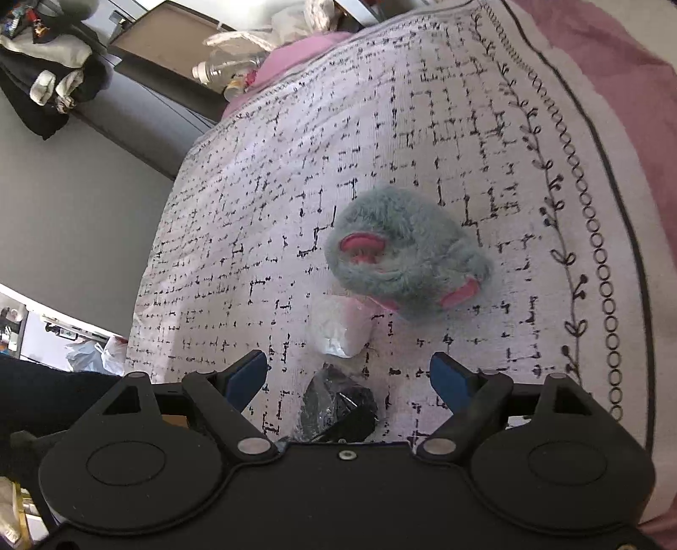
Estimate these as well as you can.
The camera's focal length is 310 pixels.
the point at x=342, y=276 ↔ the point at x=109, y=165 distance (inches): 66
depth order the point at x=100, y=157 vs the point at x=352, y=42 - farther: point at x=100, y=157
the point at x=109, y=165-the point at x=342, y=276 closer to camera: point at x=342, y=276
the point at x=573, y=361 depth (inches): 6
the point at x=148, y=248 z-depth (inches): 55
estimated depth of the point at x=444, y=273 (inches): 6
Euclidean distance the point at x=444, y=273 to the point at x=100, y=157 (inches): 69
